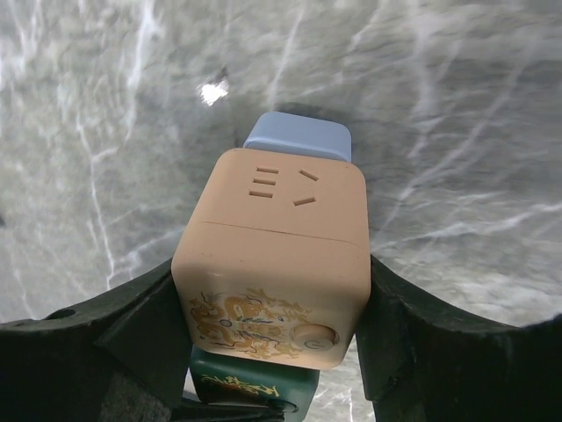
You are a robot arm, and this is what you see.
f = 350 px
Q1. Estimate how far from the lens the green cube seen at (250, 382) is.
A1. about 14.2 cm

Q2. Estimate how far from the lens the tan socket cube seen at (272, 254) is.
A2. about 9.9 cm

Q3. Estimate how far from the lens the point at (392, 64) is.
A3. about 13.6 cm

Q4. Estimate how far from the lens the point at (177, 371) is.
A4. about 11.2 cm

Q5. Estimate how far from the lens the point at (497, 315) is.
A5. about 19.7 cm

Q6. Estimate how far from the lens the point at (161, 222) is.
A6. about 24.8 cm

